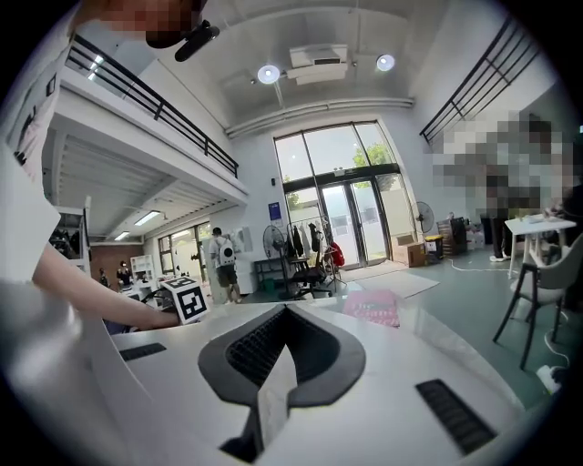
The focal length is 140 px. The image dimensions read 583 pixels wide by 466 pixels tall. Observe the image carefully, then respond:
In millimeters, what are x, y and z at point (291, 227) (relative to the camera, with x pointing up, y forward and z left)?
(300, 3592, -97)

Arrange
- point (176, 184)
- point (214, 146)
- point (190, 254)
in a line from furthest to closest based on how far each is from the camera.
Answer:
1. point (190, 254)
2. point (214, 146)
3. point (176, 184)

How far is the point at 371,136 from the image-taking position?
3.515m

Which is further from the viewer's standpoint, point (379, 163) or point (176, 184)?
point (379, 163)

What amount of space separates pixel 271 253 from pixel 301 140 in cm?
363.5

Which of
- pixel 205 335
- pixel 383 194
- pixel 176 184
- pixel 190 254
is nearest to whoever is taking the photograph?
pixel 205 335

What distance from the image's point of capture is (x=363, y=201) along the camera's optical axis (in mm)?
3530

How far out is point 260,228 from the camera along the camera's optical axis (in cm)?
368.3

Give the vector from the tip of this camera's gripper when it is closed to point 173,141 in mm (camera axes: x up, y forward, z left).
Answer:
(1411, 1254, 1578)

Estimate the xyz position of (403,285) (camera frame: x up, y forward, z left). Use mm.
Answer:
(-771, 1825, -1909)

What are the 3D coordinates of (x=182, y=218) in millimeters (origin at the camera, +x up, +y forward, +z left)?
(695, 4157, 3666)

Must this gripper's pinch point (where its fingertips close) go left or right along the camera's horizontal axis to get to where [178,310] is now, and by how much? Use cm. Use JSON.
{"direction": "left", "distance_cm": 17.9}

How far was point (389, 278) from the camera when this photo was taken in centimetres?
223.5

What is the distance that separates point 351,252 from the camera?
11.621ft

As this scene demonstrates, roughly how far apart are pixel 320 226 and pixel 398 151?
338.0 cm

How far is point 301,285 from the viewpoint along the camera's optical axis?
3078 mm

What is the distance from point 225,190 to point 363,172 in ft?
12.260

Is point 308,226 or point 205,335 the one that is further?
point 308,226

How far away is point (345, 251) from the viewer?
356.8cm

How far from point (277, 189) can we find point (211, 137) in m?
2.301

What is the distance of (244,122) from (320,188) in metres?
3.102

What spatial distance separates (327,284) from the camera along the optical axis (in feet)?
9.145

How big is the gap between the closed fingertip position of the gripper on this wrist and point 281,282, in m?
3.359

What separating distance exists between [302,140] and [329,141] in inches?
32.88

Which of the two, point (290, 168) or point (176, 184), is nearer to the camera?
point (176, 184)

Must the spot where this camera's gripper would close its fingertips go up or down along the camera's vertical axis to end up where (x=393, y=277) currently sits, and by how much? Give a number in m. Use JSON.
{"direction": "down", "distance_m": 0.697}

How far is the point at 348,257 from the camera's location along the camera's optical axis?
3552mm
